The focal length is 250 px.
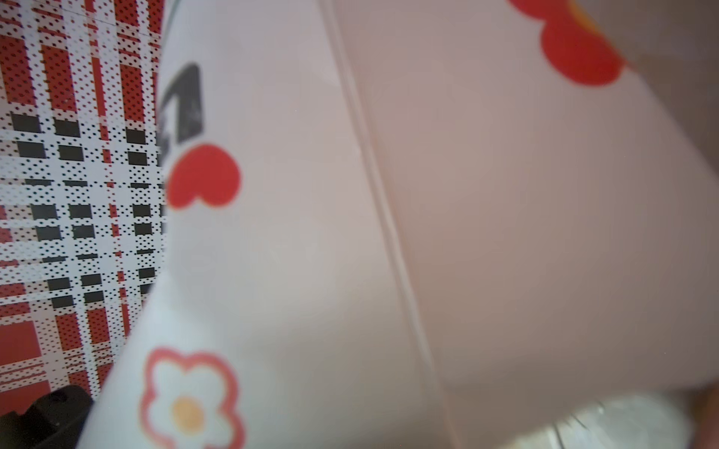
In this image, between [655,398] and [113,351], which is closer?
[655,398]

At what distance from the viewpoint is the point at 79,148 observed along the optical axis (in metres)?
0.351

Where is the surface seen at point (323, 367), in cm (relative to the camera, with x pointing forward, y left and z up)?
(8.2, 1.3, -4.5)

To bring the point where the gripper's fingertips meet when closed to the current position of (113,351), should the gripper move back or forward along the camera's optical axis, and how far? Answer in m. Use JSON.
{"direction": "forward", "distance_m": 0.370}

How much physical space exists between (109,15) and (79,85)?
9.3 centimetres

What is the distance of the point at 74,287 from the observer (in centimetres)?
39.9

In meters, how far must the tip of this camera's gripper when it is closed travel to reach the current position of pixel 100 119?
0.487

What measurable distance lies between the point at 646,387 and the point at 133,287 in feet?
2.044

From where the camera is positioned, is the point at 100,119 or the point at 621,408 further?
the point at 100,119

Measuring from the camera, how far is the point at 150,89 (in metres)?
0.373

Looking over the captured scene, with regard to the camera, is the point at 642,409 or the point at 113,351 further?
the point at 113,351

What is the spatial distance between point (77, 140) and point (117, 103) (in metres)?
0.069

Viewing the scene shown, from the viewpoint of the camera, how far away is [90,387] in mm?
462

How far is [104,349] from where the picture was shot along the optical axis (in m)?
0.455

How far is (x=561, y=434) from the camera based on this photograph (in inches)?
4.10

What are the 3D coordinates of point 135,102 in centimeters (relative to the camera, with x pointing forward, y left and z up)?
(36.8, 33.4, 16.0)

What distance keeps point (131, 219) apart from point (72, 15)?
0.256 m

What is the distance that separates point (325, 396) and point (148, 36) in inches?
19.48

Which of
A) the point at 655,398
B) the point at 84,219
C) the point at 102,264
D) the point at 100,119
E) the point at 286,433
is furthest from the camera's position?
the point at 102,264

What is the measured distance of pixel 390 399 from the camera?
6.7cm

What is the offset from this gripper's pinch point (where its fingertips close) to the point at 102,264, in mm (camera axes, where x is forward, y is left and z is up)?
(316, 425, -17)

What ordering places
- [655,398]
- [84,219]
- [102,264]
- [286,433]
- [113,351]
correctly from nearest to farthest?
[286,433] < [655,398] < [84,219] < [102,264] < [113,351]

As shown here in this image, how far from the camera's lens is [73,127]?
34.2 centimetres

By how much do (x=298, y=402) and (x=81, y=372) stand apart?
631 millimetres

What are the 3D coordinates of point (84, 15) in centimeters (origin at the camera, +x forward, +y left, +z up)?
(31.6, 35.1, 23.9)

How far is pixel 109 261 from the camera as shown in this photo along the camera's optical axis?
41.4cm

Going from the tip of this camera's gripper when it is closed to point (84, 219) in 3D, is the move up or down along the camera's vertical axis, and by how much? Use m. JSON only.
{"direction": "up", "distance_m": 0.051}
